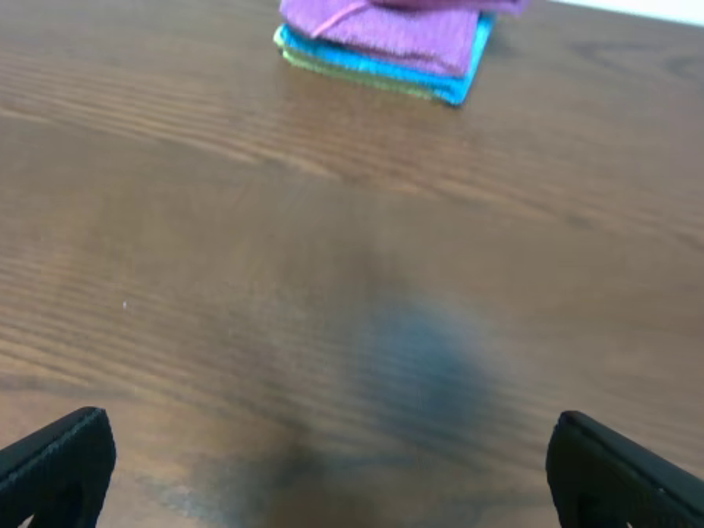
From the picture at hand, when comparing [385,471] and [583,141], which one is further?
[583,141]

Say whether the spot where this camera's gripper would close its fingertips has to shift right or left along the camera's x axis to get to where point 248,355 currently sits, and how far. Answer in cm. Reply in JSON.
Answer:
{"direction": "left", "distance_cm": 5.0}

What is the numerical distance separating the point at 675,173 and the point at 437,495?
12.87 inches

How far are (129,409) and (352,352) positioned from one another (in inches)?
4.66

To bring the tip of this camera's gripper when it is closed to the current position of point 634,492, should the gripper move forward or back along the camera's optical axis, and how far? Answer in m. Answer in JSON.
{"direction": "back", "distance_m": 0.023}

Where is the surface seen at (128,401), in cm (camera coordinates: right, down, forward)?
(-11.3, 6.9, 23.3)

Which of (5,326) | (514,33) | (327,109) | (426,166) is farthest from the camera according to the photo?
(514,33)

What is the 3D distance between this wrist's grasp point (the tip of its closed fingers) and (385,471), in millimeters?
152

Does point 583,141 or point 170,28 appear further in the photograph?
point 170,28

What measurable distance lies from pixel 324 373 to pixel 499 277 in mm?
130

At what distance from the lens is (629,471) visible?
73mm

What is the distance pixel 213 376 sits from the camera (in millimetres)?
246

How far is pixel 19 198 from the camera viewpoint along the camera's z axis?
0.976 feet

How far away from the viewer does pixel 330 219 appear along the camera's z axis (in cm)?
31.8

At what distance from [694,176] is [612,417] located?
240 millimetres

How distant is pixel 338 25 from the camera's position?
35.2 cm

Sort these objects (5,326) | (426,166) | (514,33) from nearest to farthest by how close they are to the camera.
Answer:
(5,326) < (426,166) < (514,33)

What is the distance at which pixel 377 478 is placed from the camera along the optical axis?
8.96 inches

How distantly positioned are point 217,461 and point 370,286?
5.09 inches

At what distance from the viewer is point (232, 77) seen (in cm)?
39.8

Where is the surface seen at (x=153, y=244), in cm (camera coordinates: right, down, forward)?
(-12.4, -1.2, 29.0)

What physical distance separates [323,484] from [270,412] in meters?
0.04

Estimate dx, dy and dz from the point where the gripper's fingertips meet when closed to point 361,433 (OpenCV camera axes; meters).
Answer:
(0.011, 0.051, 0.144)

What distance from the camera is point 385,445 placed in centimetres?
23.7

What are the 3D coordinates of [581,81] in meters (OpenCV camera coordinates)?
(0.214, -0.171, 0.455)

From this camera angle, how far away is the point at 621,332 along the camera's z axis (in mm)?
295

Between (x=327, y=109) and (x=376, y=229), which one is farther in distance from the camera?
(x=327, y=109)
